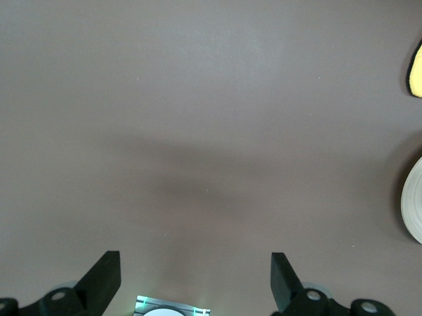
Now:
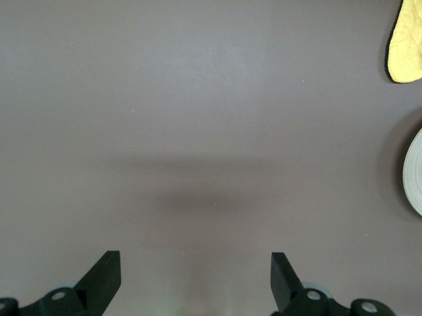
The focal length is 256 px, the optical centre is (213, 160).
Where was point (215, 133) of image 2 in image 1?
[219, 117]
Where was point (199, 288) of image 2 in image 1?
[177, 271]
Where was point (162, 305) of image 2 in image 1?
[137, 282]
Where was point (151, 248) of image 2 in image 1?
[134, 224]
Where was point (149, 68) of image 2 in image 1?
[162, 36]
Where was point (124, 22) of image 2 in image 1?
out of view
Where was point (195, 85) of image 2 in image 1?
[207, 63]
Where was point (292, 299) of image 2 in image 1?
on the gripper
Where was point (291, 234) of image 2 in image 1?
[278, 233]
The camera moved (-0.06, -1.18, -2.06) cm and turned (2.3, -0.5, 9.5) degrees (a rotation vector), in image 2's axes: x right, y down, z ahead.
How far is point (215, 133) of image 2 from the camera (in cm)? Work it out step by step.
In image 1: (219, 117)
Lens distortion: small
Corrected for the turn = (219, 117) rotated by (-2.3, 0.5, -9.5) degrees = (215, 127)
Shift in y = 127 - 133 = -6 px, too small to triangulate
Estimated depth: about 56.6 cm
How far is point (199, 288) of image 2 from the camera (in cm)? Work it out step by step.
In image 1: (177, 271)
Lens distortion: small
Corrected for the turn = (177, 271) rotated by (-2.3, 0.5, -9.5) degrees = (199, 288)
Shift in x = 199 - 199 = 0 px, too small to triangulate
Estimated depth: about 65.3 cm
